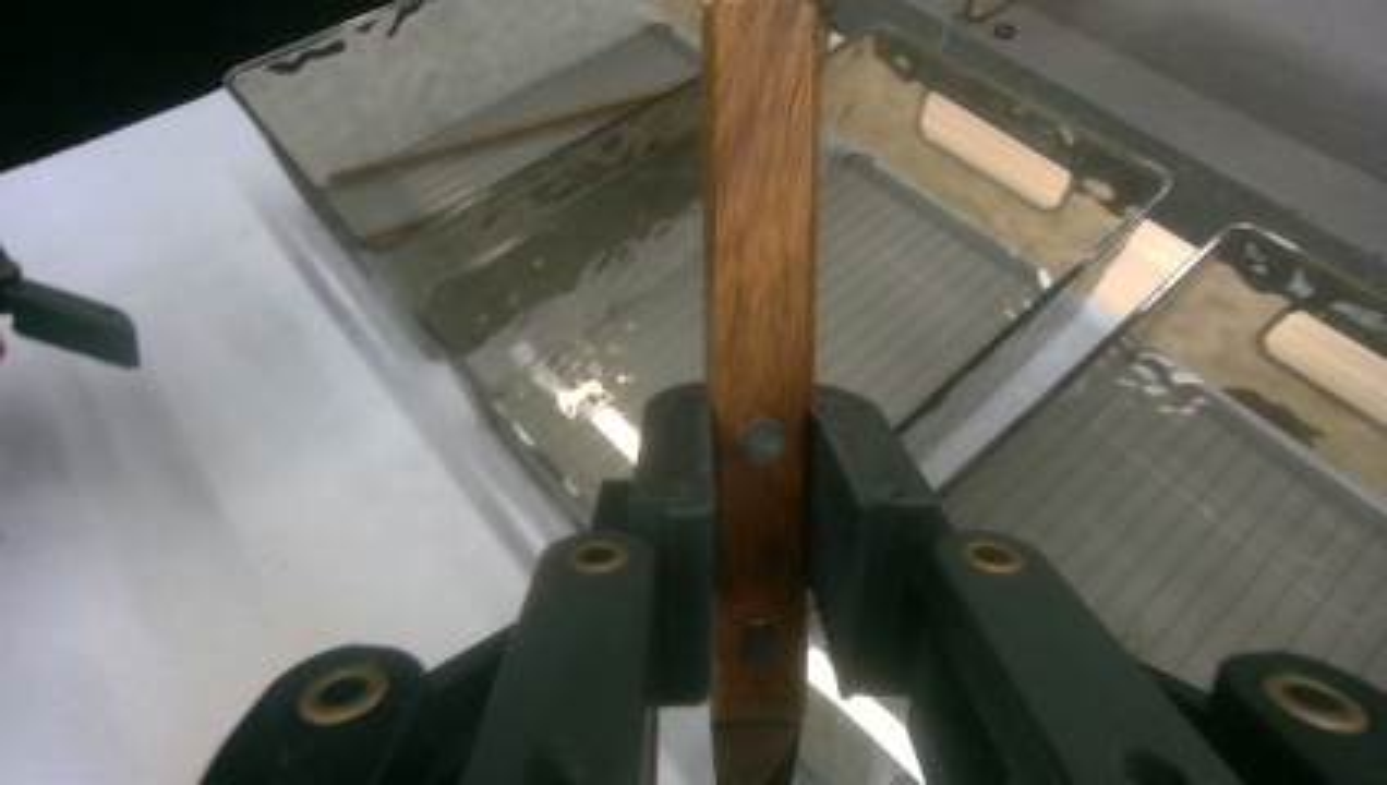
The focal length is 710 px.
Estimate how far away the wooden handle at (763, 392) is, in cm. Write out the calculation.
True span ≈ 1.2 cm
Opposite edges: (711, 392), (812, 392)
Span in the image = 812 − 711 = 101 px
Distance = focal length × true span ÷ span in the image = 710 × 1.2 ÷ 101 = 8.4 cm
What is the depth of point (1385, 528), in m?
0.282
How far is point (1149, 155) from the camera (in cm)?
140.0
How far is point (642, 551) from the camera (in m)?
0.062
